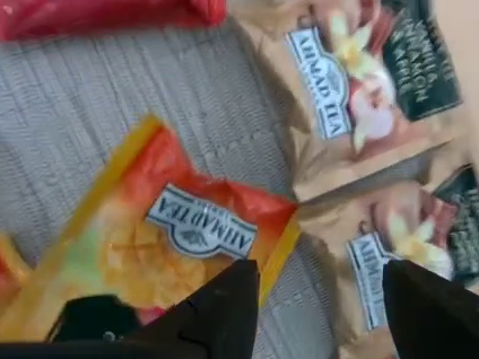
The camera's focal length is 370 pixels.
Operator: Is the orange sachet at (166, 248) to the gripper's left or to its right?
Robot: left
